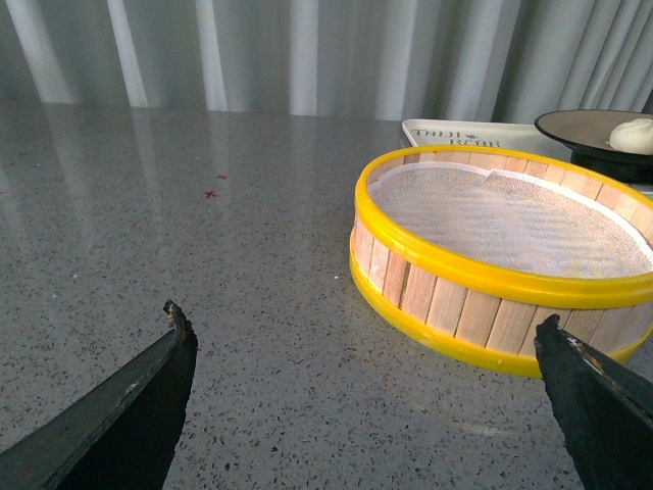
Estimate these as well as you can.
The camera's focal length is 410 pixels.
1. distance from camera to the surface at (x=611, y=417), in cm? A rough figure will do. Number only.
8
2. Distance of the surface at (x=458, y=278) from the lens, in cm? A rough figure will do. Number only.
22
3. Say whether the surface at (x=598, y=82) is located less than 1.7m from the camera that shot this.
yes
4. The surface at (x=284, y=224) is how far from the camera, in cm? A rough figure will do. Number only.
38
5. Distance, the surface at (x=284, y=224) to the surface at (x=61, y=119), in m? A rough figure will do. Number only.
0.49
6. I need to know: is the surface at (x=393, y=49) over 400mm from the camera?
yes
